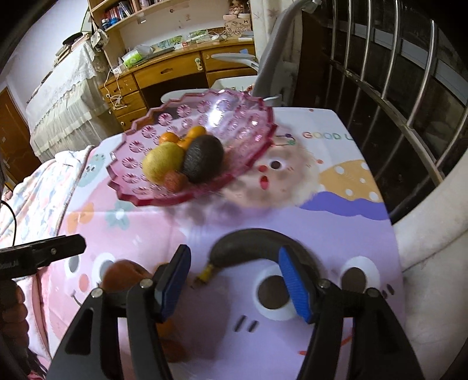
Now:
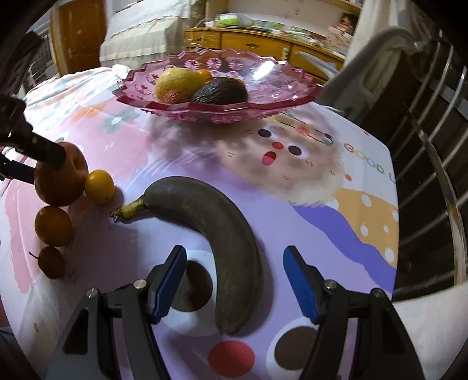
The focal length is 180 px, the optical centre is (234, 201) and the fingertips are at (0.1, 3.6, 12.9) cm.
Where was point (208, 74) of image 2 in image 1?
[172, 135]
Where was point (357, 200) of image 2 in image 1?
[334, 174]
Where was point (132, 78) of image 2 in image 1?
[116, 174]
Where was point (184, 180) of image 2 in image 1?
[234, 234]
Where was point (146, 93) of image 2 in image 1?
[136, 180]
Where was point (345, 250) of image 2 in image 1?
[344, 213]
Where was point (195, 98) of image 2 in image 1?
[191, 170]
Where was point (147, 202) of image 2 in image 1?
[216, 263]
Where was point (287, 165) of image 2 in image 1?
[278, 180]
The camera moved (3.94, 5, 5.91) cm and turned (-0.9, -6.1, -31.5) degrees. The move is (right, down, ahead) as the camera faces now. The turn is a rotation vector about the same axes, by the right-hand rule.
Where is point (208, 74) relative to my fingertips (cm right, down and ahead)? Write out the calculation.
In image 1: (172, 135)
Lens distortion: too large to triangulate
Estimated depth ≈ 22.5 cm
Right of the camera ≈ -4.1 cm
Down from the camera ≈ -19.7 cm
From the fingertips = (right, down, depth) − fingertips = (-4.1, -19.7, 22.5) − (0.1, 3.6, 12.9) = (-4.2, -23.3, 9.6) cm
Is that point where the fingertips would close? no
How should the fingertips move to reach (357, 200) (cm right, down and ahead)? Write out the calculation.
In image 1: (334, 174)
Lens distortion: too large to triangulate
Estimated depth ≈ 16.9 cm
Right of the camera ≈ 14.0 cm
Down from the camera ≈ -0.1 cm
From the fingertips = (right, down, depth) − fingertips = (14.0, -0.1, 16.9) − (0.1, 3.6, 12.9) = (13.9, -3.7, 4.0) cm
Is that point where the fingertips would close? no
